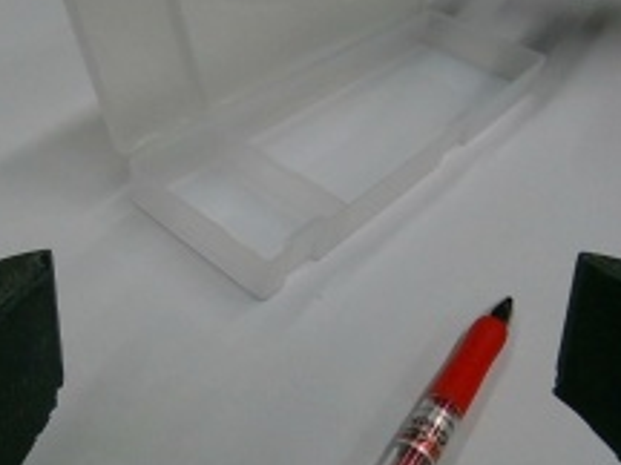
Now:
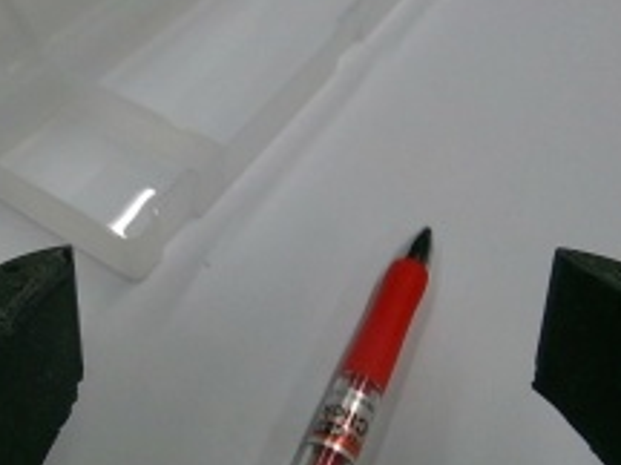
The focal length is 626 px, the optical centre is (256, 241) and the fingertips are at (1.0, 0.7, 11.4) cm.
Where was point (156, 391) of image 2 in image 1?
[268, 388]
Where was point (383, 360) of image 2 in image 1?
[465, 391]
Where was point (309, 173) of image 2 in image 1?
[411, 239]
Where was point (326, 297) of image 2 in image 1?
[418, 337]
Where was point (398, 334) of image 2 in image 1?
[479, 373]
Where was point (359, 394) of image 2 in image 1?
[442, 412]
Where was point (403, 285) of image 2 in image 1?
[486, 336]
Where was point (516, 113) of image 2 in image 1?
[594, 217]
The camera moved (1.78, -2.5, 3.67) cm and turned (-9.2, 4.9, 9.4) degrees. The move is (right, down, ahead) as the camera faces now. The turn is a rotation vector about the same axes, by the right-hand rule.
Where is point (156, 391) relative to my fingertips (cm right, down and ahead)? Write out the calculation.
In image 1: (268, 388)
Lens distortion: small
With the camera's turn undone = (268, 388) rotated by (9.2, -4.9, -9.4) degrees = (230, 286)
Shift in y = 286 - 391 = -105 px
Pixels from centre = 286 - 241 = 45 px
Depth = (focal length · move down - pixels from centre · move ahead) / shift = (626 · (-2.5) - 45 · 3.67) / (-105) = (-1565 - 165.15) / (-105) = -1730.15 / (-105) = 16.5 cm
Right of the camera = (x - centre x) · depth / focal length = (156 - 256) · 16.5 / 626 = -2.6 cm
Down from the camera = (y - centre y) · depth / focal length = (391 - 241) · 16.5 / 626 = 4.0 cm
Offset = (right, down, depth) - fingertips = (-2.6, 4.0, 16.5) - (1.0, 0.7, 11.4) = (-3.6, 3.3, 5.1) cm
Between the fingers? no
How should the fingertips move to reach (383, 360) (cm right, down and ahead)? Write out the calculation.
In image 1: (465, 391)
Lens distortion: small
With the camera's turn undone = (465, 391) rotated by (9.2, -4.9, -9.4) degrees = (416, 256)
Shift in y = 256 - 360 = -104 px
Pixels from centre = 256 - 241 = 15 px
Depth = (focal length · move down - pixels from centre · move ahead) / shift = (626 · (-2.5) - 15 · 3.67) / (-104) = (-1565 - 55.05) / (-104) = -1620.05 / (-104) = 15.6 cm
Right of the camera = (x - centre x) · depth / focal length = (383 - 256) · 15.6 / 626 = 3.2 cm
Down from the camera = (y - centre y) · depth / focal length = (360 - 241) · 15.6 / 626 = 3.0 cm
Offset = (right, down, depth) - fingertips = (3.2, 3.0, 15.6) - (1.0, 0.7, 11.4) = (2.2, 2.3, 4.2) cm
Between the fingers? no
